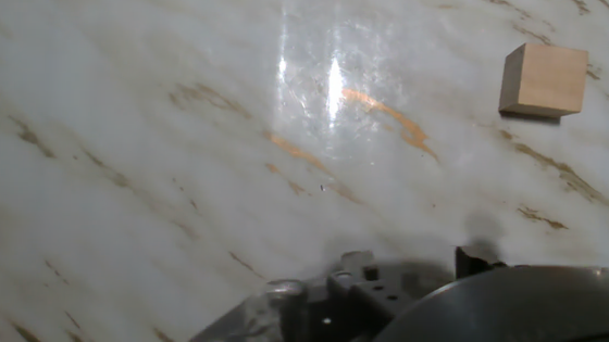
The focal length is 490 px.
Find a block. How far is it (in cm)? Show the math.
Pixel: (544, 79)
Edge pixels: (539, 116), (548, 46)
Size in pixels = sqrt((548 - 539)^2 + (116 - 46)^2) = 71 px
Actual size ≈ 5.7 cm
Distance = focal length * actual size / size in pixels = 490 * 5.7 / 71 = 39.3 cm
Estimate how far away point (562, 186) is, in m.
0.432
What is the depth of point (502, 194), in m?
0.432
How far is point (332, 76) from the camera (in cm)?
43.7
